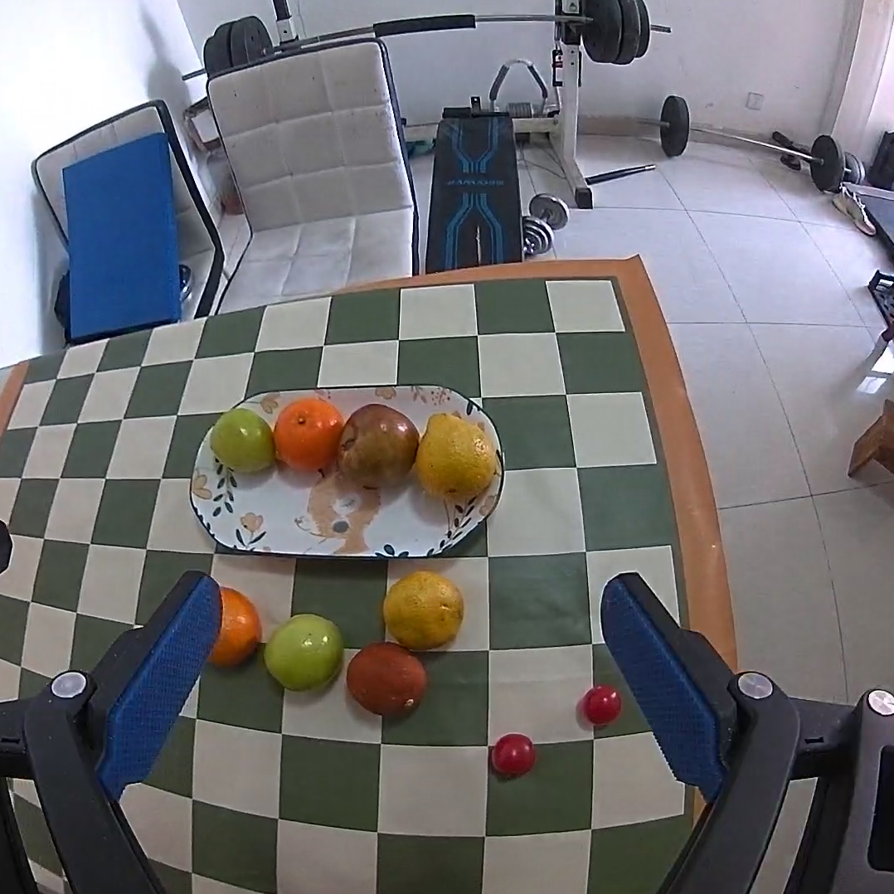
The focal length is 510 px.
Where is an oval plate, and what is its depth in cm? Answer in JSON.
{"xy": [280, 527], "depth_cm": 42.6}
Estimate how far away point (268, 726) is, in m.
0.350
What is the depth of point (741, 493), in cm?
109.3
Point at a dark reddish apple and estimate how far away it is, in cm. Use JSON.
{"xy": [376, 444], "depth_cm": 38.8}
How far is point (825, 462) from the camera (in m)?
1.080
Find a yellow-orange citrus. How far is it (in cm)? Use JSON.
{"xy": [424, 608], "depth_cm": 33.8}
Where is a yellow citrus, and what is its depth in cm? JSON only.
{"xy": [455, 455], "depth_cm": 37.1}
